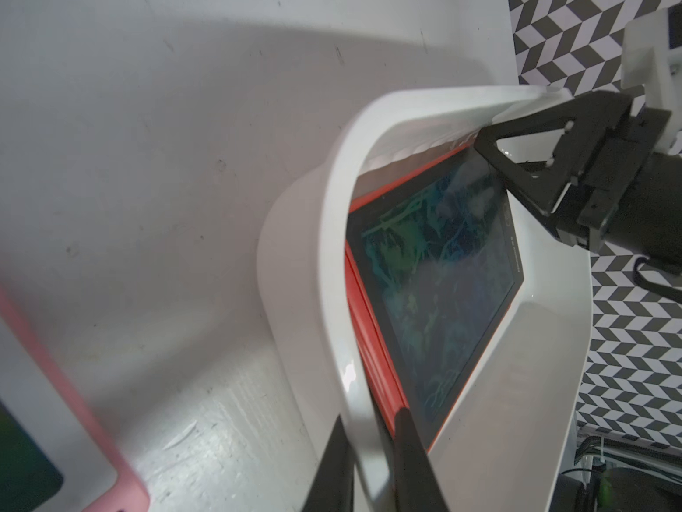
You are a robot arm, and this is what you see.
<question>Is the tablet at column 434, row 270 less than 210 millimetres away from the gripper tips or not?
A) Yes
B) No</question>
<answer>A)</answer>
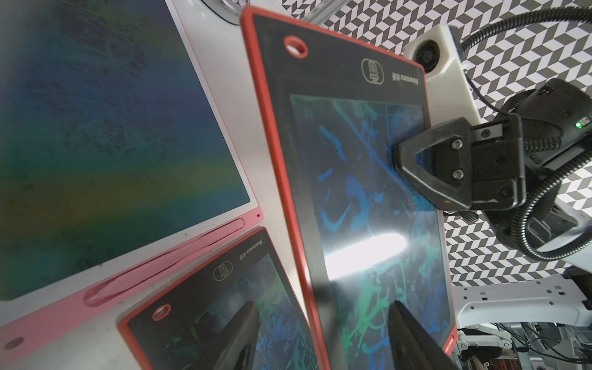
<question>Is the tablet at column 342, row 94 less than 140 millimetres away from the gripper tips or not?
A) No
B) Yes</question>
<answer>B)</answer>
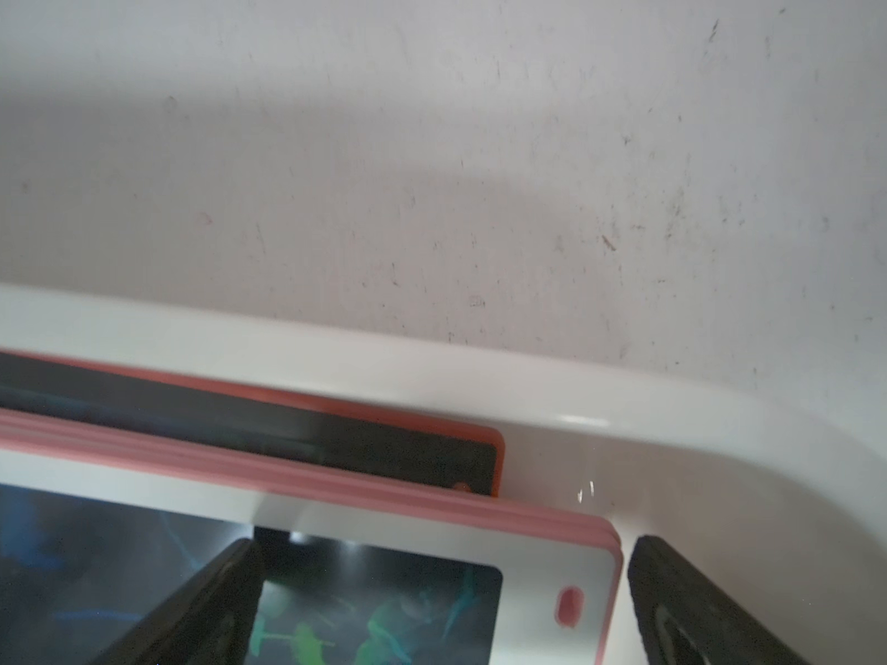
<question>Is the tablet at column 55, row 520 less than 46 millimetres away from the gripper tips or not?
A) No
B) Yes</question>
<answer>A)</answer>
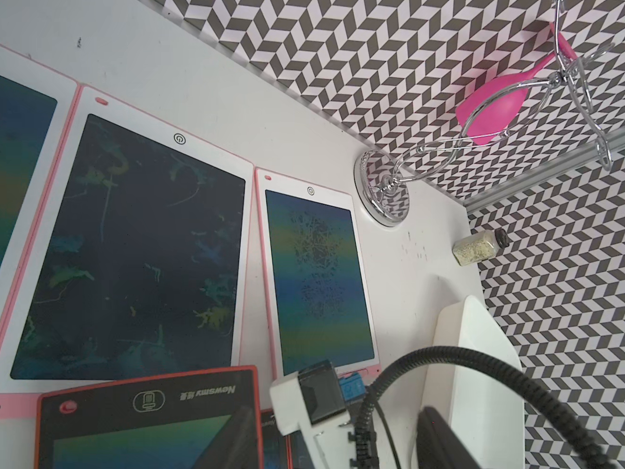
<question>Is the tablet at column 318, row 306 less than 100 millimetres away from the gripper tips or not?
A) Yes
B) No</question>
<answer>B)</answer>
